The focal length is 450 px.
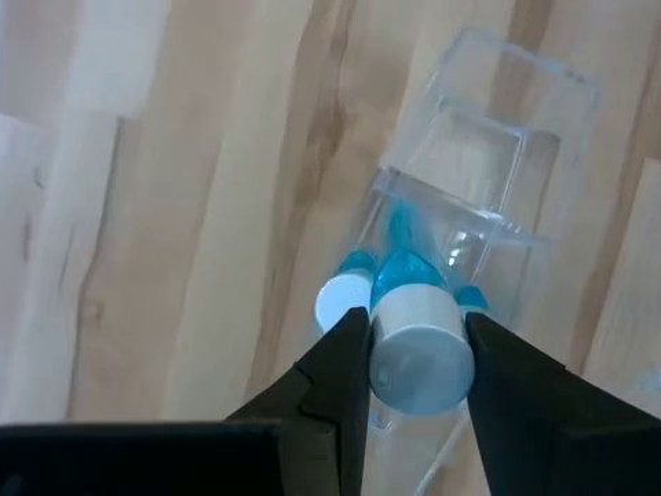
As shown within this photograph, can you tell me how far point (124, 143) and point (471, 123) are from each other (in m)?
0.222

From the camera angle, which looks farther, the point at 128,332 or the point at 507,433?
the point at 128,332

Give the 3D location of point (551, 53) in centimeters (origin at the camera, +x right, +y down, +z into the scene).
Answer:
(13.9, -12.2, 26.7)

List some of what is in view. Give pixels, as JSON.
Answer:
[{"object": "blue bottle", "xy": [404, 269]}]

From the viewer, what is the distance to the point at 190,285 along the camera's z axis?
288 mm

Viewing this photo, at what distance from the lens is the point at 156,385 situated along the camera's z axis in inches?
11.28

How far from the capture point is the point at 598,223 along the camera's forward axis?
25.5 cm

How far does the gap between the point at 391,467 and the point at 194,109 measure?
0.837 feet

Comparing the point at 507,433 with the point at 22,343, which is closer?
the point at 507,433

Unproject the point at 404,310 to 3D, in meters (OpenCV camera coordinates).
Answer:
(0.016, 0.013, 0.094)

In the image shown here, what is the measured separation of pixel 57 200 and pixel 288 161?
0.152m

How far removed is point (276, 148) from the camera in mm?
286

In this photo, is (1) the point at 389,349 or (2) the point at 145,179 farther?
(2) the point at 145,179

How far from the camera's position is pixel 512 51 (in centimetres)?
27.0

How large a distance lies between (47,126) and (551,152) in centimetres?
32.3

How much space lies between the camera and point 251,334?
0.920ft

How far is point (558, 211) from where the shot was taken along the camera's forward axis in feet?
0.850

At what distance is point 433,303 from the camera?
0.315 feet
